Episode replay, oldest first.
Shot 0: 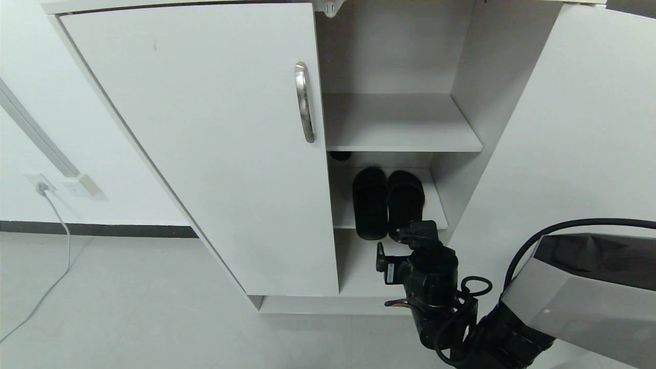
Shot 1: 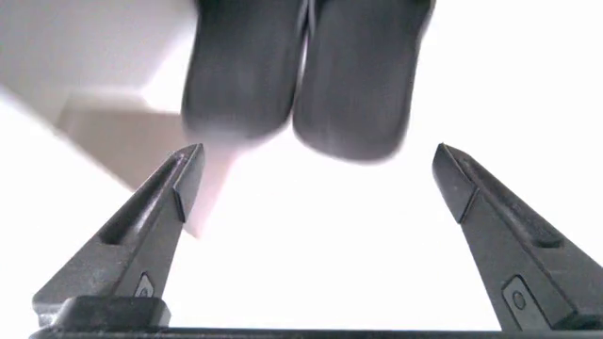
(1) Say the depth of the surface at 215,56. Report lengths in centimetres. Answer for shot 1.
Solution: 22.8 cm
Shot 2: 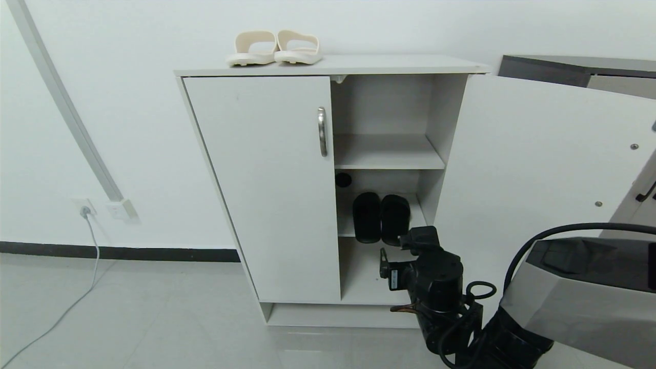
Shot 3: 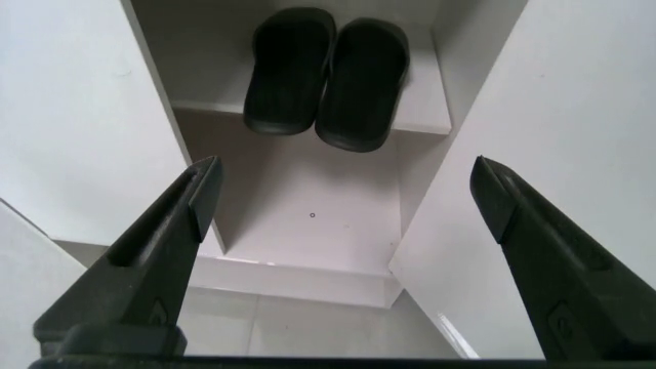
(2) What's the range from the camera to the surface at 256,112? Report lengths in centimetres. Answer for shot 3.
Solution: 33.9 cm
